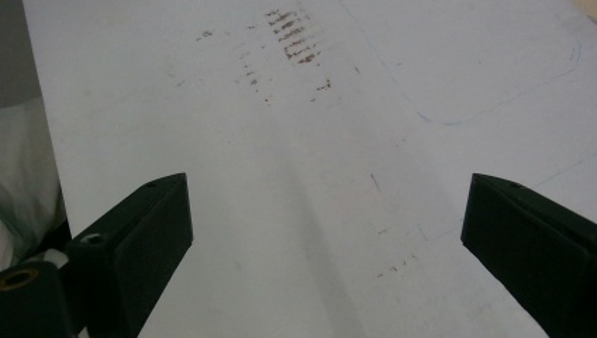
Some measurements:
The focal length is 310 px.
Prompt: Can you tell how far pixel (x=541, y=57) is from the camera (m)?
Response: 0.281

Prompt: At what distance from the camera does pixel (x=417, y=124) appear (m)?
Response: 0.263

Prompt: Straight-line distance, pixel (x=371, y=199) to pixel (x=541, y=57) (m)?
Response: 0.214

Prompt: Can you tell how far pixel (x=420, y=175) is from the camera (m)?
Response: 0.248

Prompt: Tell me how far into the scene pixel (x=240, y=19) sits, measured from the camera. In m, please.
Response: 0.305

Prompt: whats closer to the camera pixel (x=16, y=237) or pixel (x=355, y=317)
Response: pixel (x=355, y=317)

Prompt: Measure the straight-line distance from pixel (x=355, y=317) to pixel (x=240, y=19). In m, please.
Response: 0.288

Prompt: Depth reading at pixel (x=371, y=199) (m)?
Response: 0.243

